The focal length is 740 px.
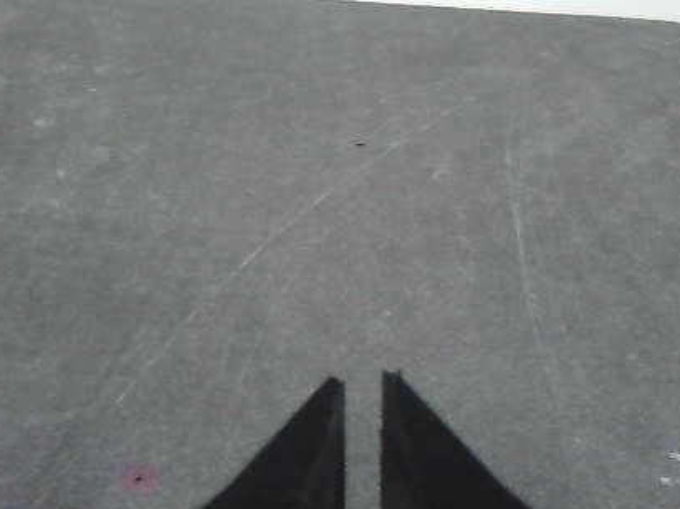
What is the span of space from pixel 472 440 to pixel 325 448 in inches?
7.30

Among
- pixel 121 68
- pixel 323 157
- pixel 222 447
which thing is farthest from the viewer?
pixel 121 68

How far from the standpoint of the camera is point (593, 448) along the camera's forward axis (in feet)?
0.894

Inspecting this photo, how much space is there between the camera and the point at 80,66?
52.5cm

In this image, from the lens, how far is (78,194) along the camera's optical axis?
15.28 inches

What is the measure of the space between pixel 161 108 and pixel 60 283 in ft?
0.612

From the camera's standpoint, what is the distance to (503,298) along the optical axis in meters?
0.341

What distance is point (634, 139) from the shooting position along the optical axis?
0.484m

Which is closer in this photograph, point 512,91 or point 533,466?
point 533,466

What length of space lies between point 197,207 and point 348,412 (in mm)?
157

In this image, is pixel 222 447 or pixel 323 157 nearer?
pixel 222 447

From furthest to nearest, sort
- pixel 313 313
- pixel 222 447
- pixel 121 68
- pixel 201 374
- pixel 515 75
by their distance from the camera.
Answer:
pixel 515 75 > pixel 121 68 > pixel 313 313 > pixel 201 374 > pixel 222 447

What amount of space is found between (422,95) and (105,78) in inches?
8.70

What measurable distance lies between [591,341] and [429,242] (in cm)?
9.3

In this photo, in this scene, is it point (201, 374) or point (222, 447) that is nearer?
point (222, 447)

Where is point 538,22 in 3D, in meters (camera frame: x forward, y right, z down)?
(0.648, 0.175, -0.206)

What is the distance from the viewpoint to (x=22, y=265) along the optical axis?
0.336 metres

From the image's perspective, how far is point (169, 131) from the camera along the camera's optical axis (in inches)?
17.93

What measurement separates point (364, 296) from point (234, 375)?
0.074 meters

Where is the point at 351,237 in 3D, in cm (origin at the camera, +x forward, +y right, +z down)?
(37.4, 0.6, -0.9)

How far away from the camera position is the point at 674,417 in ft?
0.944

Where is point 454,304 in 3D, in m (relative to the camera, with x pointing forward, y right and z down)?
(0.335, 0.051, 0.023)

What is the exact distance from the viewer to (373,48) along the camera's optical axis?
603mm
